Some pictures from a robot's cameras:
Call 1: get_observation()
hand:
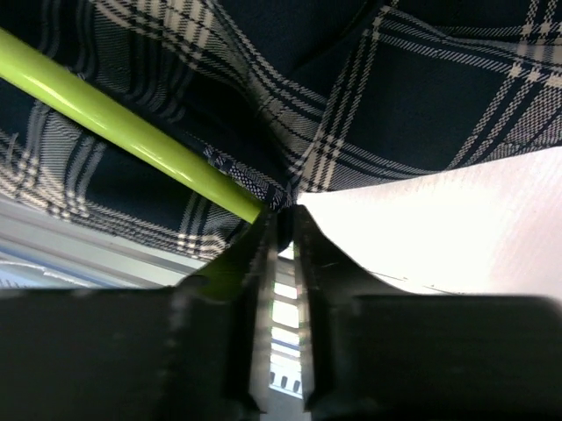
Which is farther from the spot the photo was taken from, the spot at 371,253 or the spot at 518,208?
the spot at 371,253
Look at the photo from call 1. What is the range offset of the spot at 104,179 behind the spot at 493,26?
2.5cm
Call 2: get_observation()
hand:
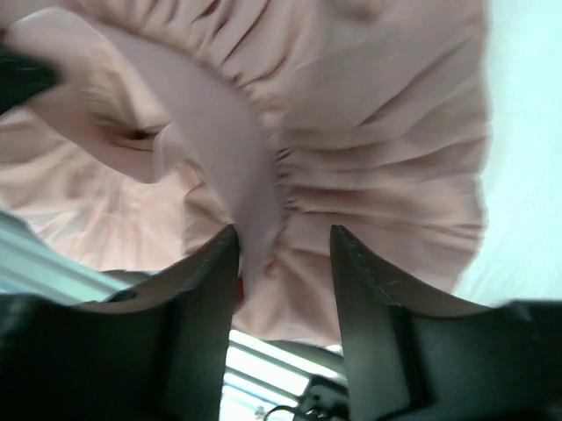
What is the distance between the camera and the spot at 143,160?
24.7cm
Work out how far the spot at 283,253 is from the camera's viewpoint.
24.1cm
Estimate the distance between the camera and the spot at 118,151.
24.5cm
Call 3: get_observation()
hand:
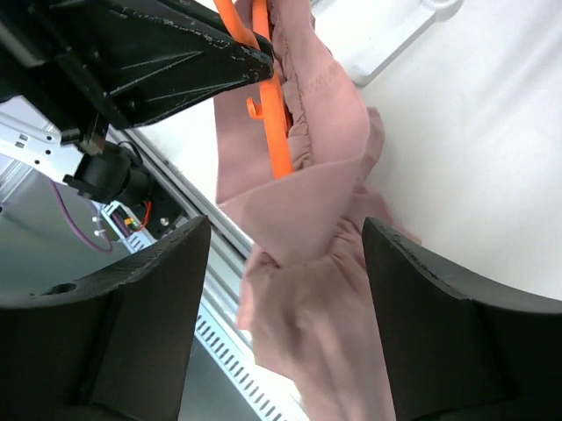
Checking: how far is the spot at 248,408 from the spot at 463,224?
38.7cm
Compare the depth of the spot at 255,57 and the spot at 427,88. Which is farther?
the spot at 427,88
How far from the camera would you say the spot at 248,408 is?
47.3cm
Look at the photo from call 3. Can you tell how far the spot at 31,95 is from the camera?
14.8cm
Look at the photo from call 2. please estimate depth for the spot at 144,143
25.0cm
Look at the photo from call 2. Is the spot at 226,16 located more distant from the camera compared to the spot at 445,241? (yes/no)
no
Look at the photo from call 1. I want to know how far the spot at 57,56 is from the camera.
14.2cm
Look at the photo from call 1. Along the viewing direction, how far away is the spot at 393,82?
14.2cm
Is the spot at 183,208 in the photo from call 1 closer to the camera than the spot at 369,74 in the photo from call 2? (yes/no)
yes
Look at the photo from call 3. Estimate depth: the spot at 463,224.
47.5cm
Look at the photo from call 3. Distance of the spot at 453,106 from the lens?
53.5cm
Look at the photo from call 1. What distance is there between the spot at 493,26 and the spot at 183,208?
14.4cm
